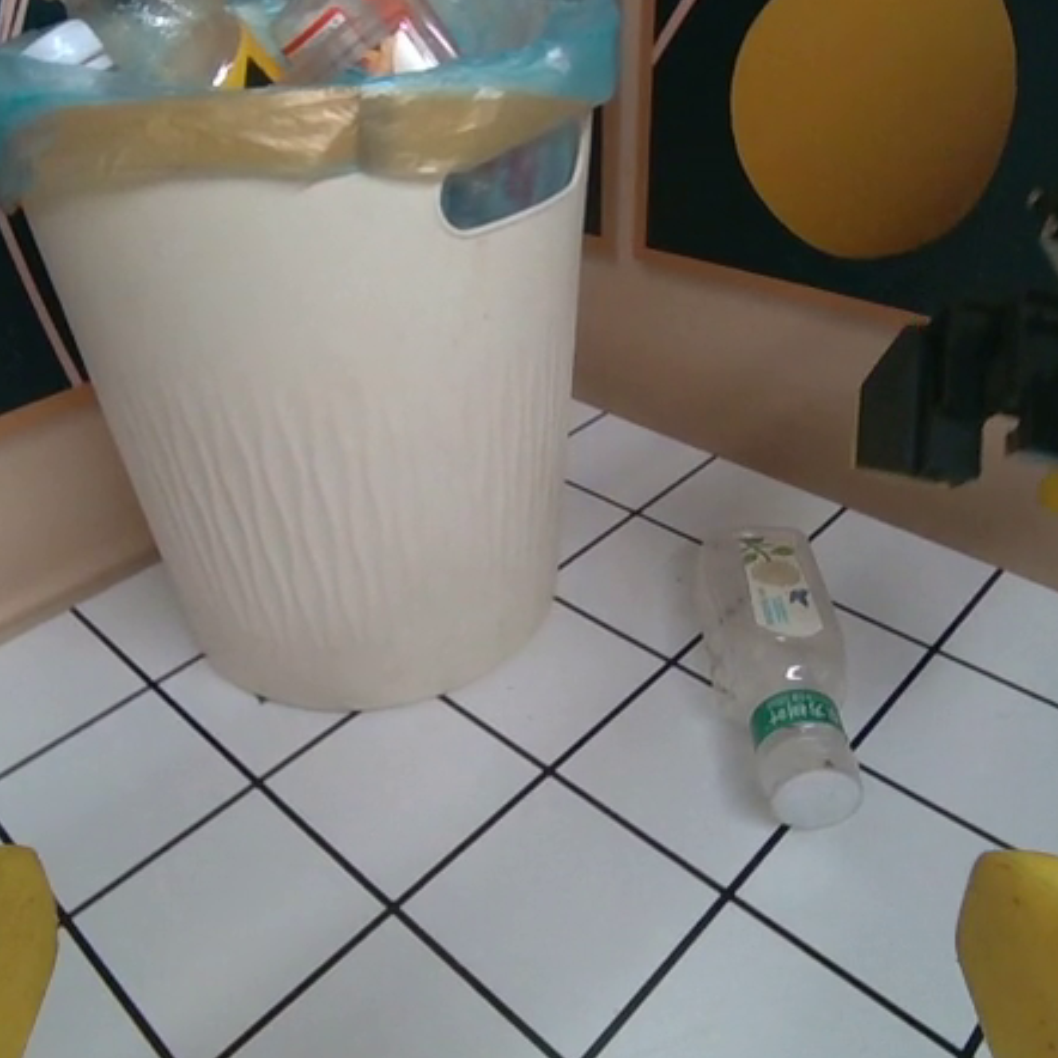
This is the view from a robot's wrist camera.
The bottle measures 2.6 inches across.
The bin sits 14.4 inches from the camera.
